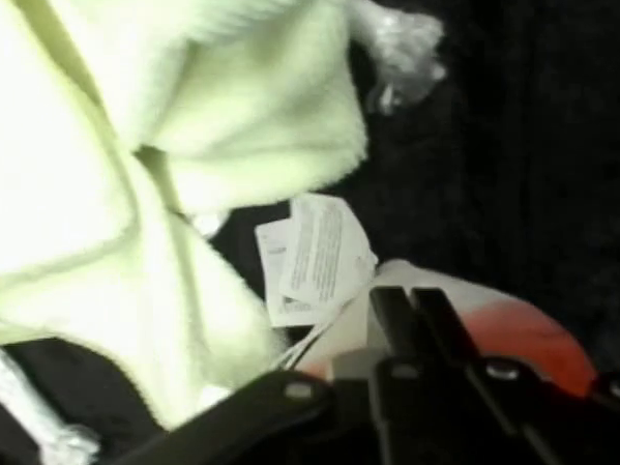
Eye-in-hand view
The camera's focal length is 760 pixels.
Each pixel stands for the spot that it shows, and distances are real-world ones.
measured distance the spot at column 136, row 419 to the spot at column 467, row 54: 161 mm.
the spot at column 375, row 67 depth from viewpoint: 211 mm.
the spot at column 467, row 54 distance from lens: 218 mm.
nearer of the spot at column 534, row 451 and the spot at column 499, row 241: The spot at column 534, row 451.
